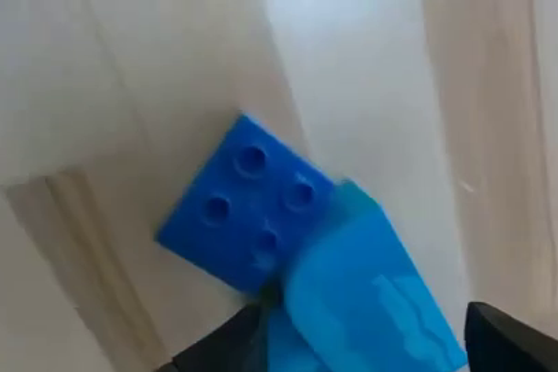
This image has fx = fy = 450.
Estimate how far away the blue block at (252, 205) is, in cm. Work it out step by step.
Physical size ≈ 4.2 cm
Edges: (207, 270), (291, 151)
Apparent size = √((291 − 207)² + (270 − 151)²) = 146 px
Depth = focal length × physical size / apparent size = 450 × 4.2 / 146 = 12.9 cm
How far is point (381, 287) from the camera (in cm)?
12.1
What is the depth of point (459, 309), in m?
0.17
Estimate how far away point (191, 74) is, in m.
0.12
